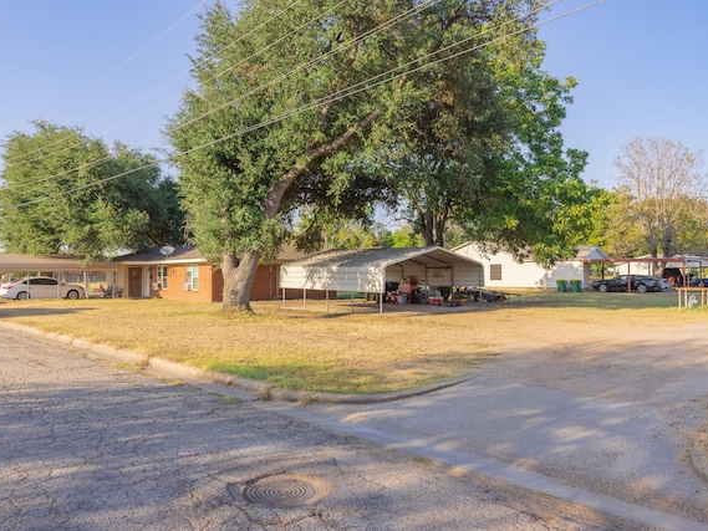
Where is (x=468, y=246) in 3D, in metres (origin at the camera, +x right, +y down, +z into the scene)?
(11.99, -1.95, 57.06)

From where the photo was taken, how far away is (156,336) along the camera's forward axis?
47.3 ft

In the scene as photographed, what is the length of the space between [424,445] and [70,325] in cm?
1510

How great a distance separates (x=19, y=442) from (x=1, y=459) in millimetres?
572

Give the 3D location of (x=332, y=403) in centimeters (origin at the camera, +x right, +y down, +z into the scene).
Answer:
(-30, 196, 770)

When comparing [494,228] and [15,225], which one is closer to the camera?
[494,228]

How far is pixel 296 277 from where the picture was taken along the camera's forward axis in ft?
86.3

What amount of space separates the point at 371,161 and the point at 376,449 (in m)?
14.9

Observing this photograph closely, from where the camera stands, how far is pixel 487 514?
4169 mm

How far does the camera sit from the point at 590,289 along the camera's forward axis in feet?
166

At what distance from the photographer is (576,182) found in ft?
84.1

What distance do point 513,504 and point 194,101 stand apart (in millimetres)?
20420

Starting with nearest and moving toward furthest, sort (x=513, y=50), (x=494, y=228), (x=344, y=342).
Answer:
(x=344, y=342) → (x=513, y=50) → (x=494, y=228)

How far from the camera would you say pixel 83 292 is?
122 ft

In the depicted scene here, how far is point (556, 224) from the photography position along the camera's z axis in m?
26.2

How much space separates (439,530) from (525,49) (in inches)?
761

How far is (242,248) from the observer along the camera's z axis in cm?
2020

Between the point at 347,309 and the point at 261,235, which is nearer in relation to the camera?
the point at 261,235

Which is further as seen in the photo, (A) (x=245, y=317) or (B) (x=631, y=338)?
(A) (x=245, y=317)

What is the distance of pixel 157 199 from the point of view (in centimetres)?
3954

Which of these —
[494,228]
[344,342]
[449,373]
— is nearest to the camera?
[449,373]

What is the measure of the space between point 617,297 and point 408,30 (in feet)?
85.4

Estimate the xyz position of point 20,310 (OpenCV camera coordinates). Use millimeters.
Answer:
(-15553, 2090, 25132)
